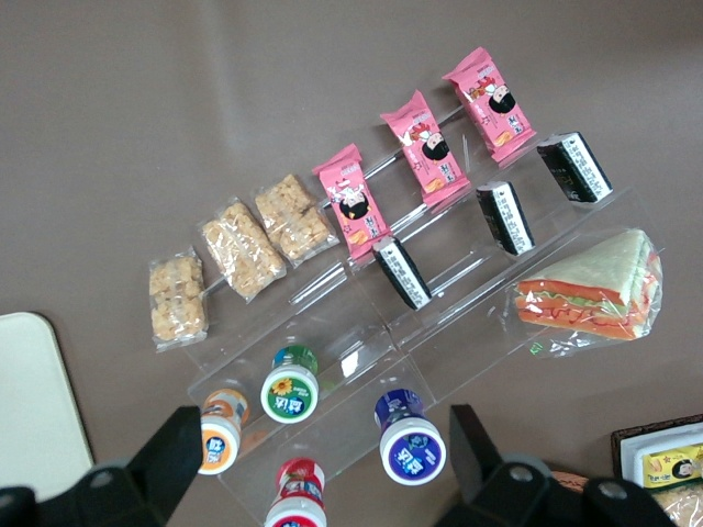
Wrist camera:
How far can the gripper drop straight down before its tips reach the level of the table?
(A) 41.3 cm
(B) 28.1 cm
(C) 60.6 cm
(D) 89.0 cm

A

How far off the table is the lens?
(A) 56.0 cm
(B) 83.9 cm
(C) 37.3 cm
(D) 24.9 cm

A

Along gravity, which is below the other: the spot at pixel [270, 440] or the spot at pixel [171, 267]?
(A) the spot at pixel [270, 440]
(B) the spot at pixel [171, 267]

B

